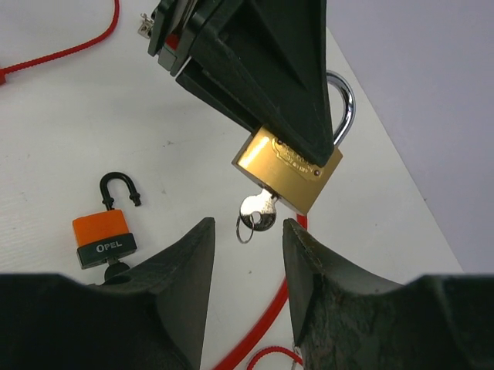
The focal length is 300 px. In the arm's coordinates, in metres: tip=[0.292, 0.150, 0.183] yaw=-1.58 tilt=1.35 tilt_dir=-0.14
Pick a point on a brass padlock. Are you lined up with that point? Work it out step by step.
Brass padlock: at (287, 177)
Where the gripper would land if lowered straight down: (248, 226)
Error right in the picture: about 0.010 m
Error up in the picture: about 0.019 m
Picture right, in the arm's axes = (cos(yaw), sin(yaw)) = (cos(-1.58), sin(-1.58)) = (-0.009, -1.000)
Picture up, in the arm's axes = (-sin(yaw), cos(yaw)) = (1.000, -0.009)
Move = error right * picture right + error up * picture up = 0.010 * (-0.009, -1.000) + 0.019 * (1.000, -0.009) = (0.019, -0.010) m
Target = tip + move = (0.292, 0.150) + (0.019, -0.010) = (0.311, 0.140) m
Length of the move = sqrt(0.019^2 + (-0.010)^2) = 0.021 m
Lined up (within 0.02 m)? 0.021 >= 0.02, so no
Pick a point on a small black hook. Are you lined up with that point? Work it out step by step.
Small black hook: at (109, 200)
Where the gripper would land if lowered straight down: (248, 226)
Error right in the picture: about -0.059 m
Error up in the picture: about 0.063 m
Picture right, in the arm's axes = (cos(yaw), sin(yaw)) = (cos(-1.58), sin(-1.58)) = (-0.009, -1.000)
Picture up, in the arm's axes = (-sin(yaw), cos(yaw)) = (1.000, -0.009)
Move = error right * picture right + error up * picture up = -0.059 * (-0.009, -1.000) + 0.063 * (1.000, -0.009) = (0.064, 0.058) m
Target = tip + move = (0.292, 0.150) + (0.064, 0.058) = (0.356, 0.208) m
Length of the move = sqrt(0.064^2 + 0.058^2) = 0.086 m
Lined up (within 0.02 m)? 0.086 >= 0.02, so no
